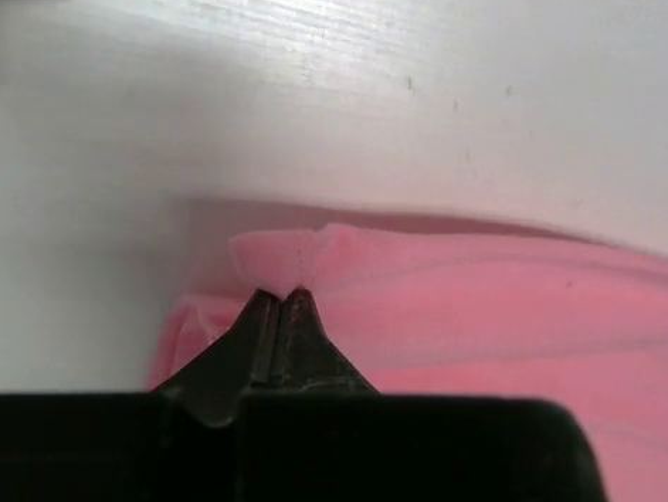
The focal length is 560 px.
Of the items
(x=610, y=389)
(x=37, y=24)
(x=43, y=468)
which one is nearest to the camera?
(x=43, y=468)

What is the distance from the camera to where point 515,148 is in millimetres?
203

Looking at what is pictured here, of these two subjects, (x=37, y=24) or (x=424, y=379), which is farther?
(x=424, y=379)

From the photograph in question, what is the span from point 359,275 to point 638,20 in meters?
0.133

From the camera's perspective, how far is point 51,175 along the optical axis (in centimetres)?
17.0

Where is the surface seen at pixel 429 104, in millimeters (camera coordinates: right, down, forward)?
(32, -50, 190)

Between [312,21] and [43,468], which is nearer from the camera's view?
[43,468]

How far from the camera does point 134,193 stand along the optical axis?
17.8 cm

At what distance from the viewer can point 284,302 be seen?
0.428ft

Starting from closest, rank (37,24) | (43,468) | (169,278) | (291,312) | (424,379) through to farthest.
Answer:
(43,468), (291,312), (37,24), (169,278), (424,379)

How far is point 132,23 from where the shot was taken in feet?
0.527

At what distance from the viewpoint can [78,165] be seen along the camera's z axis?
171 millimetres

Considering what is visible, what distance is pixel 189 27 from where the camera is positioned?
0.165 meters

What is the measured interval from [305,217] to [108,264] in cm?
6.9

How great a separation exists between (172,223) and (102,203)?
2.3cm

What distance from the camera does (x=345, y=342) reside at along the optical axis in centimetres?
21.1

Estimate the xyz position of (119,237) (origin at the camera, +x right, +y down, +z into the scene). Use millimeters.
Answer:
(-71, -4, 181)

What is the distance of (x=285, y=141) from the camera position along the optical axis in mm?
183

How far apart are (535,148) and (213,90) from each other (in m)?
0.116

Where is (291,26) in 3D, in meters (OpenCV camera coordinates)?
(-0.013, -0.070, 0.171)

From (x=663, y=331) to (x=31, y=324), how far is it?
0.251m

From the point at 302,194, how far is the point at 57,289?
0.089 metres

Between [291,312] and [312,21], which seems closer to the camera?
[291,312]
